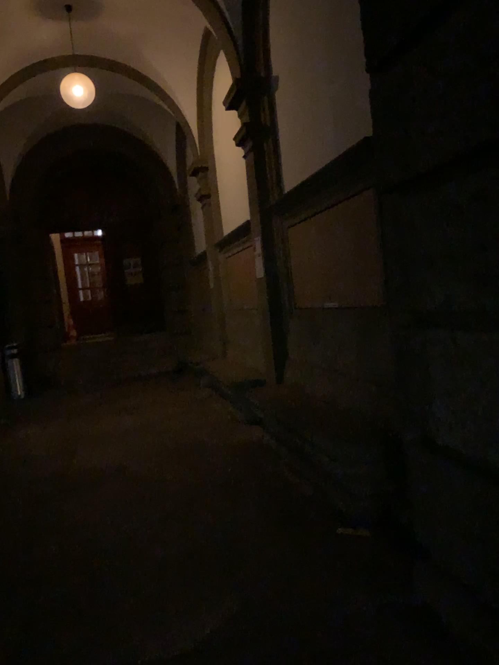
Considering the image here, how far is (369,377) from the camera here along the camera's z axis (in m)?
3.73

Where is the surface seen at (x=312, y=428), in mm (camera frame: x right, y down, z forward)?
(476, 776, 4168)

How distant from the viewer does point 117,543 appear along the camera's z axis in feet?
11.0

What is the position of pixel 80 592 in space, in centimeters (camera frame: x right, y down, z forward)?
(-85, 135, 281)

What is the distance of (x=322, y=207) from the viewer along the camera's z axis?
14.3 ft

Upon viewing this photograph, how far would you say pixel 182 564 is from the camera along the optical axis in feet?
9.86

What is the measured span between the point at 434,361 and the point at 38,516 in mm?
3072

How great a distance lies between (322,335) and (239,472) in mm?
1299

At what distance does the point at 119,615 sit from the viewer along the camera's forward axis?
2.56 meters

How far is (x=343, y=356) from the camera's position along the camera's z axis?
4.22 m

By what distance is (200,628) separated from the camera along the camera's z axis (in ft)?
7.87

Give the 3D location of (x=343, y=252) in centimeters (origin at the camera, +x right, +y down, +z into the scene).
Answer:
(69, -54, 408)

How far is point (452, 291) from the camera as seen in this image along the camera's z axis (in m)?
1.96

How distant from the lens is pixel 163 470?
15.4 feet
